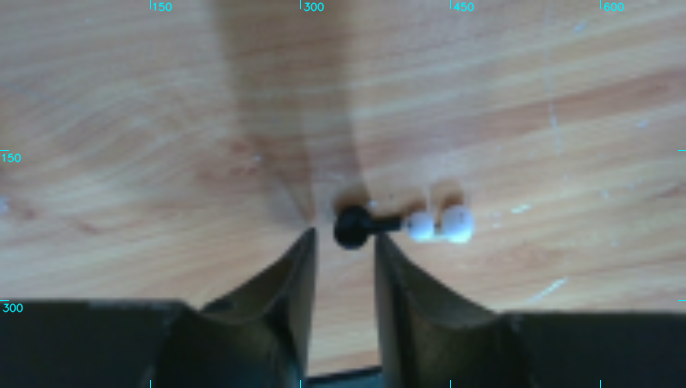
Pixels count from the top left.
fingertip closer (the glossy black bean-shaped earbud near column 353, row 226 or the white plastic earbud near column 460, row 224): the glossy black bean-shaped earbud
